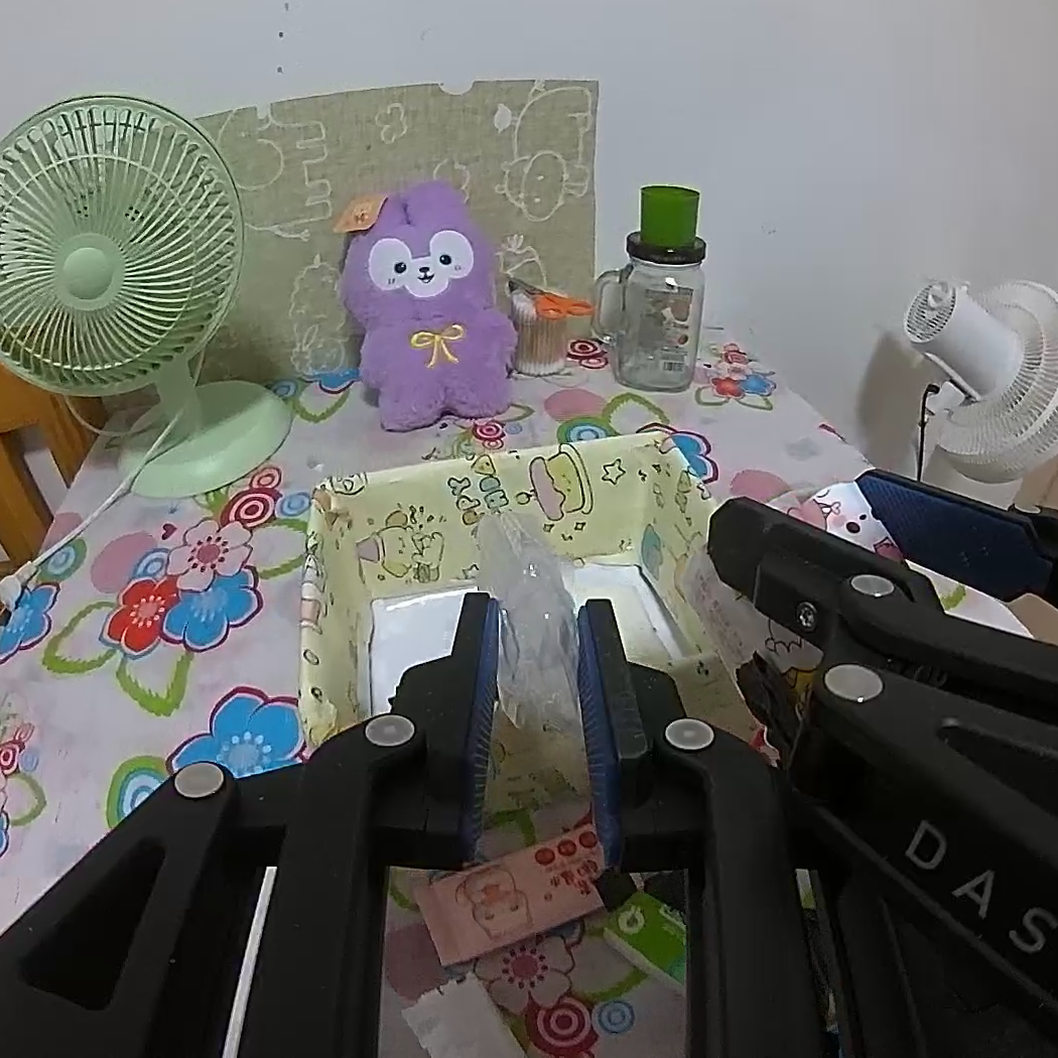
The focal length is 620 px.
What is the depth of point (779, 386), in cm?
58.9
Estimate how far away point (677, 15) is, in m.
0.506
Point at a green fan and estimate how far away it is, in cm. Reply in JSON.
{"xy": [106, 273], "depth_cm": 31.1}
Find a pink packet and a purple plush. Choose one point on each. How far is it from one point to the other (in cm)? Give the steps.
Pink packet: at (514, 898), depth ≈ 21.5 cm
Purple plush: at (423, 313), depth ≈ 50.4 cm
Offset across the image ≈ 31.6 cm
Depth offset = 50.4 − 21.5 = 28.9 cm
Total distance = √(offset across the image² + depth offset²) = √(31.6² + 28.9²) = 42.8 cm
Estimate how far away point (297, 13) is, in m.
0.428
